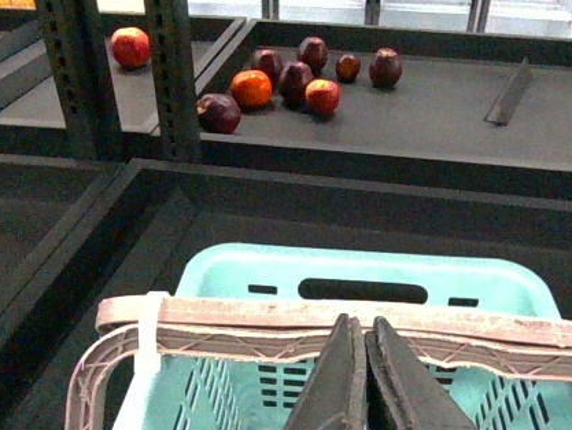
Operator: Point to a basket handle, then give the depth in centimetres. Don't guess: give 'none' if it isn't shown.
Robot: (490, 346), 22.7 centimeters
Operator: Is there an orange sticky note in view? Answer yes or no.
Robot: no
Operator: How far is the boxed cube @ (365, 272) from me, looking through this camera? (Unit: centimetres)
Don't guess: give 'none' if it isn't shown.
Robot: none
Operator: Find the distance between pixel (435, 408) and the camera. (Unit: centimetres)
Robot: approx. 7.2 centimeters
